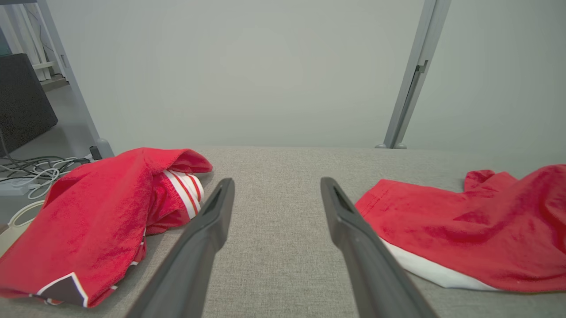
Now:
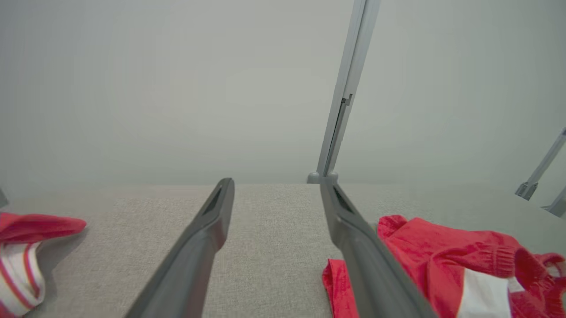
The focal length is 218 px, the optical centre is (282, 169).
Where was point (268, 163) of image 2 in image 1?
[335, 134]
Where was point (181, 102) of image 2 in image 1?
[260, 77]
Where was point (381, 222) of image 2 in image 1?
[468, 176]
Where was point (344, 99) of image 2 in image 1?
[418, 66]
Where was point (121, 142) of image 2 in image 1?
[210, 115]
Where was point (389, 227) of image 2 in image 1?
[477, 180]
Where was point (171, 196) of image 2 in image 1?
[267, 152]
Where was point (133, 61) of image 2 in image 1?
[222, 40]
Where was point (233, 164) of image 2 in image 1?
[303, 135]
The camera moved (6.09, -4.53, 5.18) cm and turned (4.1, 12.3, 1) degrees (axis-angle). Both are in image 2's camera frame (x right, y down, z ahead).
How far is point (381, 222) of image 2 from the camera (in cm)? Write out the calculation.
In image 1: (468, 176)
Lens distortion: too large to triangulate
Estimated depth ≈ 30.8 cm
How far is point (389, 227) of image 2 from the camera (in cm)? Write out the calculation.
In image 1: (477, 180)
Lens distortion: too large to triangulate
Estimated depth ≈ 30.5 cm
